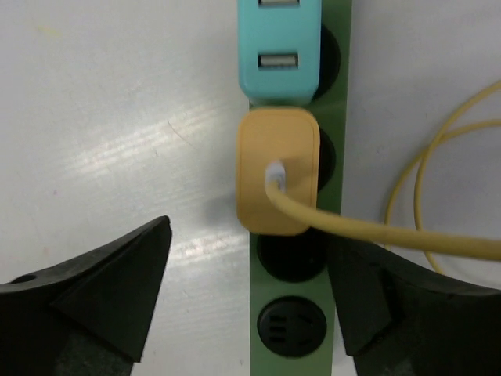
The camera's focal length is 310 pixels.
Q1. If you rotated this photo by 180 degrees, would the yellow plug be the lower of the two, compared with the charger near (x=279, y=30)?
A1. no

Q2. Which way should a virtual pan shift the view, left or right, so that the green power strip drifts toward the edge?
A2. left

